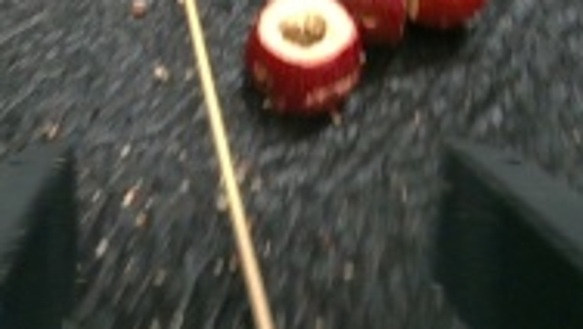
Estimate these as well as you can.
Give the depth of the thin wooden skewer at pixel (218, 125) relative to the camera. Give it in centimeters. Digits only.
17.4
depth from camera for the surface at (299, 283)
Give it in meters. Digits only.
0.150
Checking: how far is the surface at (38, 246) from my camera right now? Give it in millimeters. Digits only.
79
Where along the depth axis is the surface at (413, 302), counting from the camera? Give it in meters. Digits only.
0.150
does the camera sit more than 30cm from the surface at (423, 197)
Nope.
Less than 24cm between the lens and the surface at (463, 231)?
Yep.
